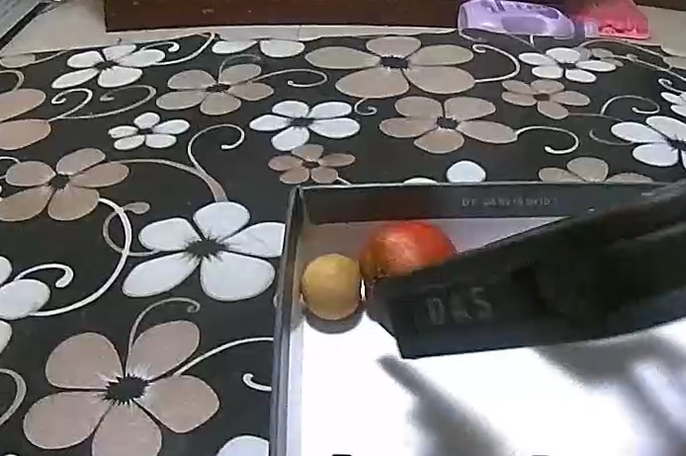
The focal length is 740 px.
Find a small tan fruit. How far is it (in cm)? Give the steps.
Location: (331, 281)
Edges: (331, 254), (331, 321)
Size in the image = 321 − 254 = 67 px
Physical size ≈ 2.4 cm
Depth = focal length × physical size / size in the image = 740 × 2.4 / 67 = 26.5 cm
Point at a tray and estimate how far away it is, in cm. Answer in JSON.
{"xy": [639, 419], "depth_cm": 24.2}
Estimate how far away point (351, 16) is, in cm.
166.2
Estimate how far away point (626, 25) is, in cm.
178.0
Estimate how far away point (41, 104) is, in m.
0.390
